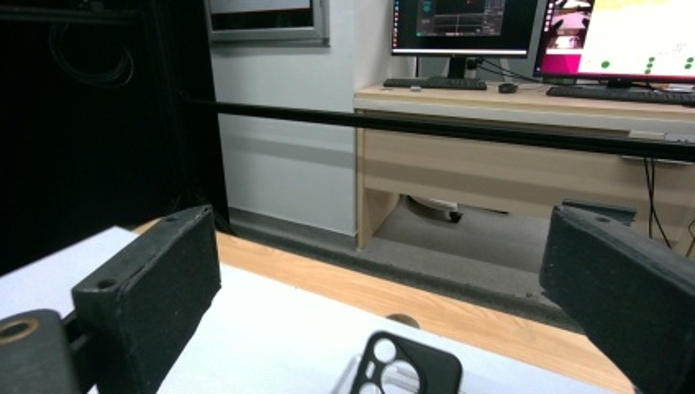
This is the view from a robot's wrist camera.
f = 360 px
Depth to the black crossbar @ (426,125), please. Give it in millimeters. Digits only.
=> 1054
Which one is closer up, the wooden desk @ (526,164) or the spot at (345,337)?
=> spot at (345,337)
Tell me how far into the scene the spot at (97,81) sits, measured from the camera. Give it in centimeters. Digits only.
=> 131.4
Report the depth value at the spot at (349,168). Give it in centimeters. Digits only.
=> 159.1
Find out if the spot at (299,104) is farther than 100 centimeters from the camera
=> Yes.
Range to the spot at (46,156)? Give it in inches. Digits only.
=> 48.9
